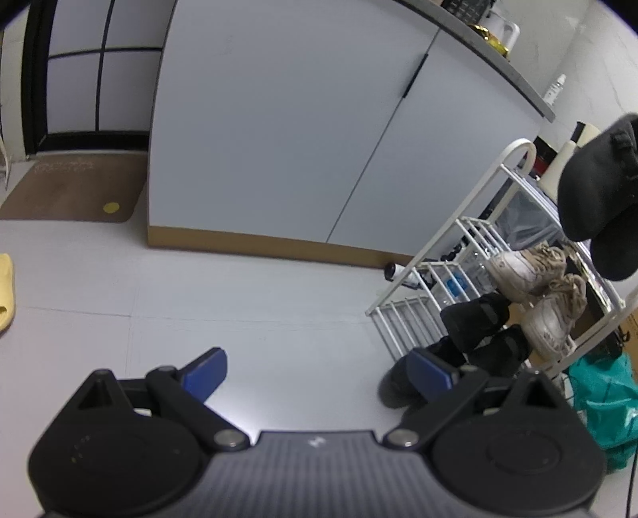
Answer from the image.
The distance between the camera and the spot at pixel [98, 161] comes out to 837 mm.
The distance between the camera and the spot at pixel [271, 61] comes out to 421 mm.
The distance between the camera and the spot at pixel [469, 380] comes out to 86 mm.
The distance between the camera and the spot at pixel [513, 205] comes out to 858 mm.
The distance between the camera and the spot at pixel [174, 82] comes out to 402 mm.
